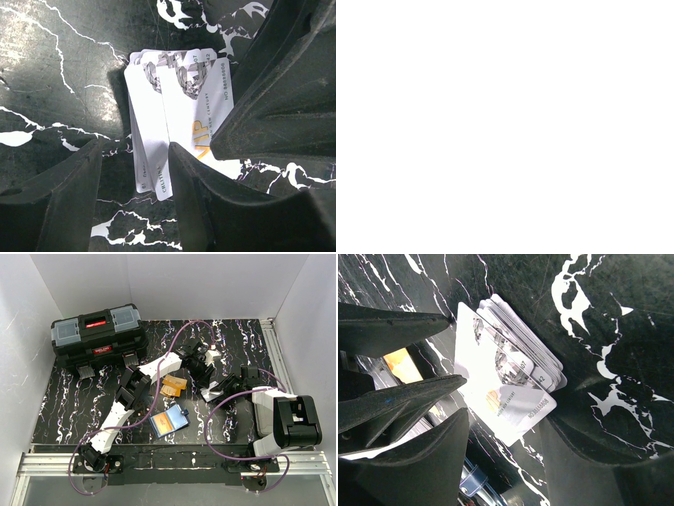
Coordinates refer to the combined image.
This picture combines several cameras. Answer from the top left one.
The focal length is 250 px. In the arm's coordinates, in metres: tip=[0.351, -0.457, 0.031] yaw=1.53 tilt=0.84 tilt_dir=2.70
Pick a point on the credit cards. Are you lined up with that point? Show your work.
Credit cards: at (185, 109)
Spot straight below the gripper: (126, 142)
Gap right in the picture ≈ 0.033 m
Gap up in the picture ≈ 0.021 m
Picture right, in the arm's axes = (cos(yaw), sin(yaw)) = (cos(1.53), sin(1.53)) = (0.041, 0.999)
Picture up, in the arm's axes = (-sin(yaw), cos(yaw)) = (-0.999, 0.041)
Move = gap right × picture right + gap up × picture up = 0.033 × (0.041, 0.999) + 0.021 × (-0.999, 0.041) = (-0.020, 0.034) m
Target = tip + move = (0.351, -0.457) + (-0.020, 0.034) = (0.331, -0.423) m
Distance to move = √((-0.020)² + 0.034²) = 0.039 m
Lined up (within 0.02 m)? 0.039 ≥ 0.02, so no
